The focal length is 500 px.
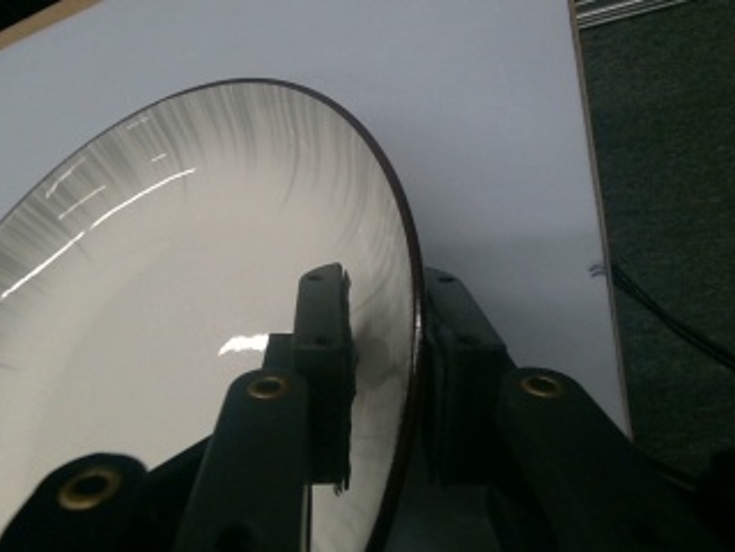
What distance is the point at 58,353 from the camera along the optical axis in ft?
0.549

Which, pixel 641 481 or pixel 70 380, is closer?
pixel 641 481

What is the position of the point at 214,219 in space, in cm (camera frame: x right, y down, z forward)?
(-5.1, -1.9, 16.4)

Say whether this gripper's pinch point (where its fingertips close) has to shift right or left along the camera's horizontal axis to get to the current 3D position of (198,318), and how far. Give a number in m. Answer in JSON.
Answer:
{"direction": "left", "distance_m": 0.054}

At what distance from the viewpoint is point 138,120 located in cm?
16.2

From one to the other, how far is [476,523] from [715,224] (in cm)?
83.6

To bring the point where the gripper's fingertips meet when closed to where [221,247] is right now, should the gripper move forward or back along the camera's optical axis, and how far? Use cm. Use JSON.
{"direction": "forward", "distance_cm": 4.8}

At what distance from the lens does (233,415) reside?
0.062 m

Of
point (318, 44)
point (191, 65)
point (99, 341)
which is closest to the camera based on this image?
point (99, 341)

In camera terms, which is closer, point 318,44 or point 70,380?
point 70,380

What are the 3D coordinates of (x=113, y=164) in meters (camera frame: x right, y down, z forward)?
(-0.088, -0.039, 0.168)

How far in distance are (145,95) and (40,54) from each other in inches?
6.62

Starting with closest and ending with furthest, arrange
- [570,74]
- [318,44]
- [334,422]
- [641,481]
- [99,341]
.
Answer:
[641,481] < [334,422] < [570,74] < [99,341] < [318,44]

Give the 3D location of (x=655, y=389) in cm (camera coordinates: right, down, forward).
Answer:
(39.2, 15.5, 70.5)

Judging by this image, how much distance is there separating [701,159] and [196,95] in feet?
2.936

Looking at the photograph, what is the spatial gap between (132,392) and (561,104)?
152 millimetres

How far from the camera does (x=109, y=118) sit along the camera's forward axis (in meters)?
0.245

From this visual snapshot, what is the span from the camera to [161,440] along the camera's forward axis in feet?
0.430

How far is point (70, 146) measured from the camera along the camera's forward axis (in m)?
0.249

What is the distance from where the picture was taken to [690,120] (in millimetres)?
862

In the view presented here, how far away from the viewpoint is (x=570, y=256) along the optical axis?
120mm

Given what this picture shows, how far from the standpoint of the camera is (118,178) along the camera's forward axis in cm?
17.0

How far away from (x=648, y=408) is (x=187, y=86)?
2.335ft

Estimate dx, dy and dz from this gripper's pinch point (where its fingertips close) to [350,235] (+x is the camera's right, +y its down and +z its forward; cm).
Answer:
(-0.5, -1.6, 0.3)

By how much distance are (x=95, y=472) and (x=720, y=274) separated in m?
0.860

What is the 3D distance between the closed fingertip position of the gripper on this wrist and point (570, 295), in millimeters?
44

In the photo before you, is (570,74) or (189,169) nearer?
(570,74)
